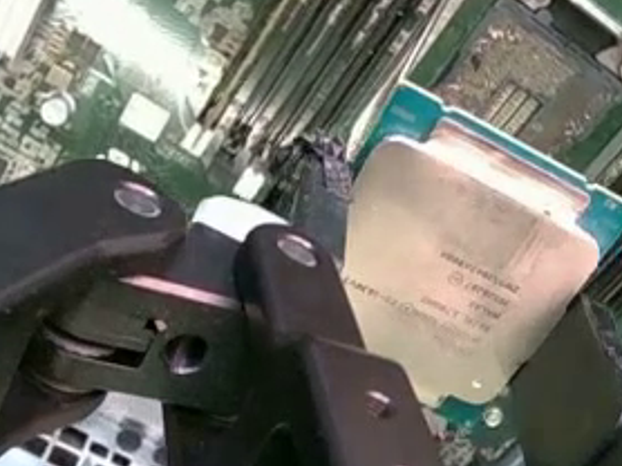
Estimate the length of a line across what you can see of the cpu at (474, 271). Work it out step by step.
Actual size ≈ 4.2 cm
Opposite edges: (349, 203), (557, 317)
Size in the image = √((557 - 349)² + (317 - 203)²) = 237 px
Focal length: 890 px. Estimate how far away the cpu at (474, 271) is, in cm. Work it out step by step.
Distance from the camera = focal length × actual size / size in the image = 890 × 4.2 / 237 = 15.8 cm
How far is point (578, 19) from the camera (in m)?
0.268
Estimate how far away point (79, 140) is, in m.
0.292
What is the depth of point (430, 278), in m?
0.151
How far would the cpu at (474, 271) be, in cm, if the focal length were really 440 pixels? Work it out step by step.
Distance from the camera = focal length × actual size / size in the image = 440 × 4.2 / 237 = 7.8 cm
